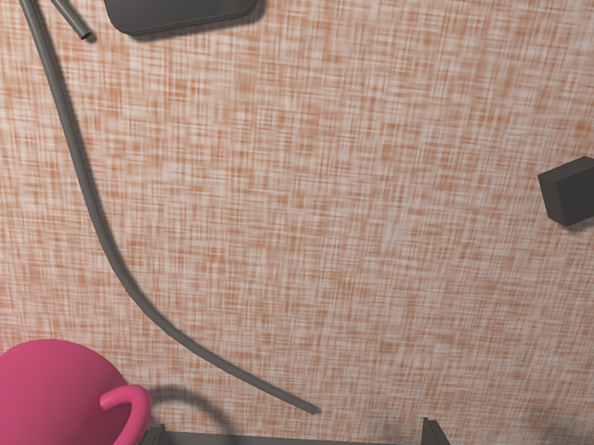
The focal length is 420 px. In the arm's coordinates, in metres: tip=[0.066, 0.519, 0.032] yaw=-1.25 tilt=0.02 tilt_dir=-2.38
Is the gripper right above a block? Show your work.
Block: pixel (569, 191)
Spot straight below the gripper: (290, 267)
Gap right in the picture ~ 0.144 m
Gap up in the picture ~ 0.047 m
Picture right, in the arm's axes = (cos(yaw), sin(yaw)) = (cos(-1.25), sin(-1.25)) = (0.315, -0.949)
Picture up, in the arm's axes = (-sin(yaw), cos(yaw)) = (0.949, 0.315)
Move = gap right * picture right + gap up * picture up = 0.144 * (0.315, -0.949) + 0.047 * (0.949, 0.315) = (0.090, -0.122) m
Target = tip + move = (0.066, 0.519) + (0.090, -0.122) = (0.156, 0.397) m
Length of the move = sqrt(0.090**2 + (-0.122)**2) = 0.152 m
Lined up (within 0.02 m)? 0.152 >= 0.02, so no
